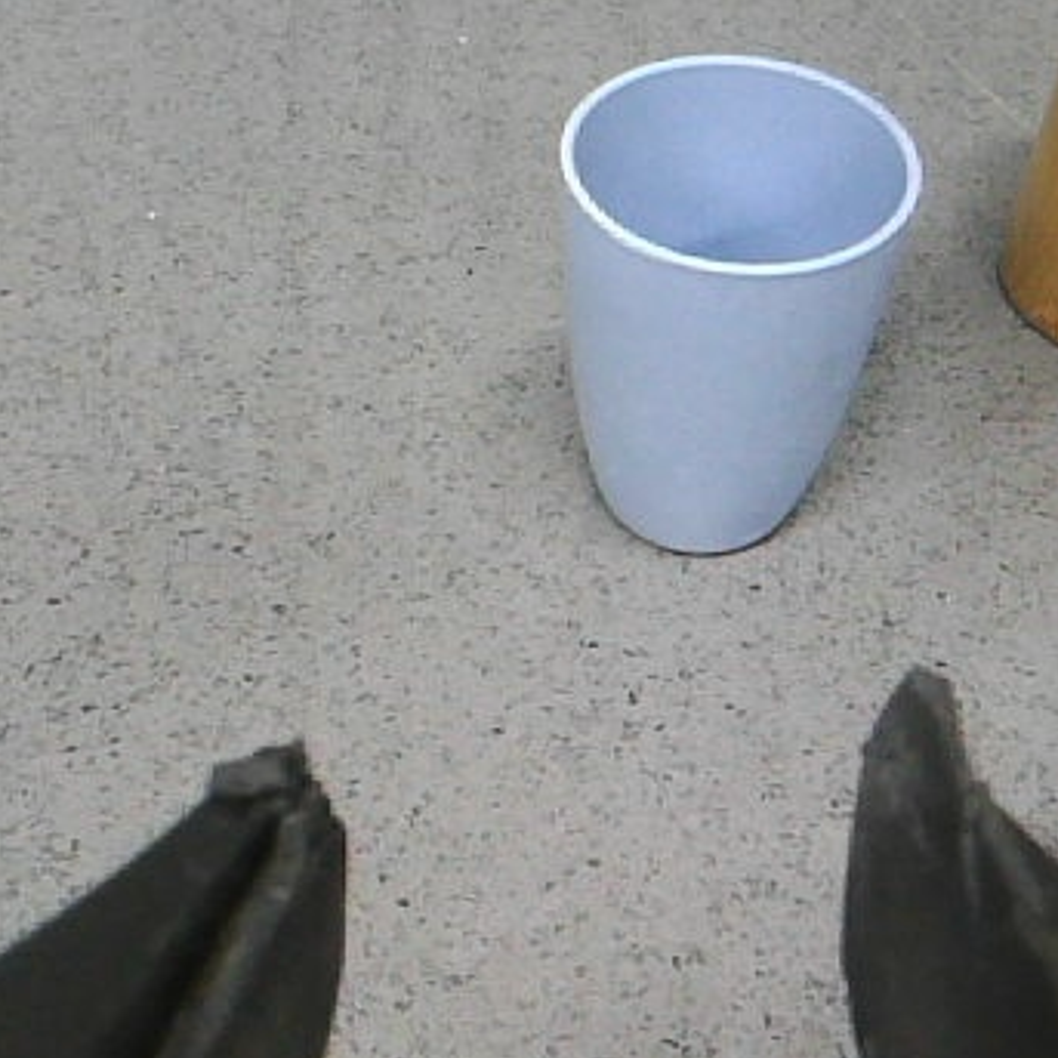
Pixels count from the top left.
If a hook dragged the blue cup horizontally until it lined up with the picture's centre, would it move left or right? Left.
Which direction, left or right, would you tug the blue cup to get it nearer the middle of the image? Left.
